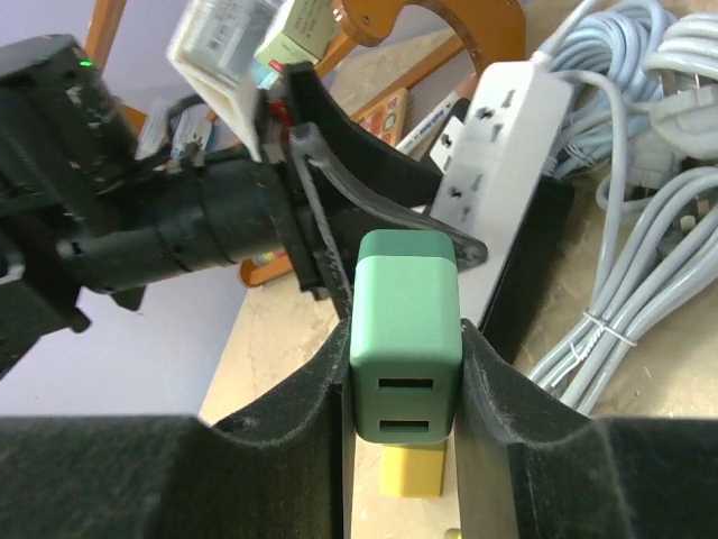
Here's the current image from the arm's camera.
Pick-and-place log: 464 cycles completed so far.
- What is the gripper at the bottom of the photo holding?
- It is holding a light green block with two dark slots in its end.
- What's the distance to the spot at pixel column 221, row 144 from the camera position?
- Around 59.6 cm.
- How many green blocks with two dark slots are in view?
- There is one green block with two dark slots.
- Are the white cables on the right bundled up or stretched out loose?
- Bundled up
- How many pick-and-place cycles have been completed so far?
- 464 cycles
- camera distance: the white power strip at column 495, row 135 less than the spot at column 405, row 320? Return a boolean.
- False
